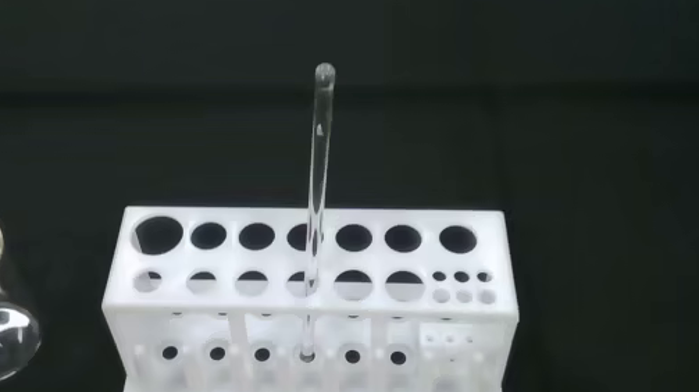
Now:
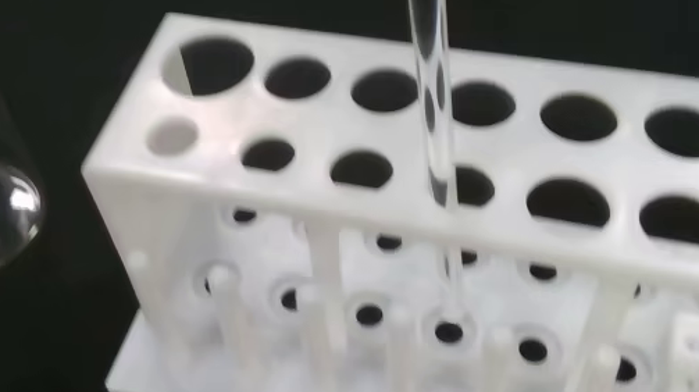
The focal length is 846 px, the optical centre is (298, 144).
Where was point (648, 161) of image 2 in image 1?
[386, 256]
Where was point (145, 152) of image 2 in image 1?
[134, 291]
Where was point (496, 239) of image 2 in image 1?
[323, 307]
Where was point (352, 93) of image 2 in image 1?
[240, 240]
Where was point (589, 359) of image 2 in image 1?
[373, 356]
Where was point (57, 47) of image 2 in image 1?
[24, 214]
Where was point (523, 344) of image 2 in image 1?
[347, 353]
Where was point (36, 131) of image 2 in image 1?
[27, 275]
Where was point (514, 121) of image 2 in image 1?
[323, 244]
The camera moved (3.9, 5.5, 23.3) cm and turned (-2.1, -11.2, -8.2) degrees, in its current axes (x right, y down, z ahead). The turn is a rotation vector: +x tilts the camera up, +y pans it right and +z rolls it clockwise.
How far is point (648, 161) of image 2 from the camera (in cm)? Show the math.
Same point in image 1: (386, 256)
Lens distortion: small
Without the rotation = (386, 256) rotated by (2.1, 11.2, 8.2) degrees = (542, 252)
Shift in x = 542 - 648 = -106 px
Pixels from centre = 542 - 298 = 244 px
Depth = (focal length × move right - pixels from centre × move ahead) / shift = (846 × 3.9 - 244 × 23.3) / (-106) = (3299.4 - 5685.2) / (-106) = -2385.8 / (-106) = 22.5 cm
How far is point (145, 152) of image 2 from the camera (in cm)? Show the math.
Same point in image 1: (134, 291)
Lens distortion: small
Without the rotation = (134, 291) rotated by (2.1, 11.2, 8.2) degrees = (285, 244)
Shift in x = 285 - 145 = 140 px
Pixels from centre = 285 - 298 = -13 px
Depth = (focal length × move right - pixels from centre × move ahead) / shift = (846 × 3.9 - (-13) × 23.3) / 140 = (3299.4 - (-302.9)) / 140 = 3602.3 / 140 = 25.7 cm
